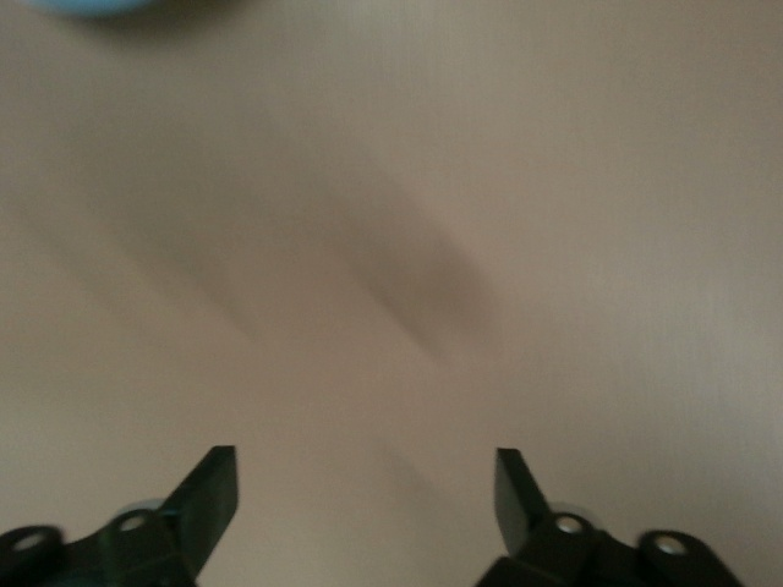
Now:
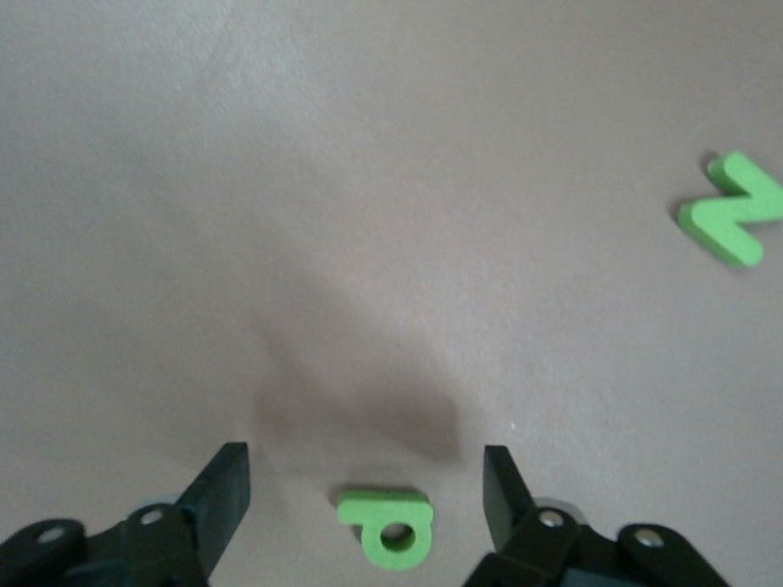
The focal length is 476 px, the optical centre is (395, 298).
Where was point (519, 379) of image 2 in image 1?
out of view
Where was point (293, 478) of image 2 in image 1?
out of view
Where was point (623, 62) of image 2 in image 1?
out of view
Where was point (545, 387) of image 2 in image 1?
out of view
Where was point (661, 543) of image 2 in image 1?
on the gripper
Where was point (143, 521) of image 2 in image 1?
on the gripper
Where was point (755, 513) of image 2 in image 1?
out of view
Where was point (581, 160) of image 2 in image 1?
out of view
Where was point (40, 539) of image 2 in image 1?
on the gripper
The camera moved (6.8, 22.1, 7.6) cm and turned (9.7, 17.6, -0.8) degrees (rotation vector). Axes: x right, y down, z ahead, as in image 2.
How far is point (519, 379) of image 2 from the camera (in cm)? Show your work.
Same point in image 1: out of view, so can't triangulate
Depth by eye: about 16.5 cm
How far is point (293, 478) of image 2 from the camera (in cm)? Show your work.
Same point in image 1: out of view, so can't triangulate
Depth by eye: about 15.9 cm
